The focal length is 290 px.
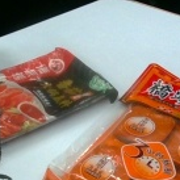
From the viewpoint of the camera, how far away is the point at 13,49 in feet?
1.852

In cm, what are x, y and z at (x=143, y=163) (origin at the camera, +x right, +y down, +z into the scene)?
(5.4, 7.4, 28.6)

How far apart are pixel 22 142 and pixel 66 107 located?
0.238 feet

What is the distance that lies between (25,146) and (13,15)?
43.19 inches

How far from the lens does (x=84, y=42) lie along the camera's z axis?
56.3 centimetres

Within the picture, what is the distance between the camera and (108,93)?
1.307 ft

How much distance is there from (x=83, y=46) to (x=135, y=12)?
0.599 feet

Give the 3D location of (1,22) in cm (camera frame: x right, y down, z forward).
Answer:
(-40.5, -30.6, 130.6)

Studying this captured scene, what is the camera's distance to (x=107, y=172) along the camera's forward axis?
0.278 metres

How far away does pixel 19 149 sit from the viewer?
0.349m

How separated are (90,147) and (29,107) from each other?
3.88 inches

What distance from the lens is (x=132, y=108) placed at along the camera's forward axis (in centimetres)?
36.7

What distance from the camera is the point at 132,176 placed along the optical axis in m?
0.274

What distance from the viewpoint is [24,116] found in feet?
1.182

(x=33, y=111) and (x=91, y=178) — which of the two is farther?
(x=33, y=111)

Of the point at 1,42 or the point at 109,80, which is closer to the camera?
the point at 109,80

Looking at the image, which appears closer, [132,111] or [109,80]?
[132,111]

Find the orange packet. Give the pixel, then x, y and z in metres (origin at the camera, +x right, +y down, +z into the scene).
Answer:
[155,166], at (0.065, 0.076, 0.284)
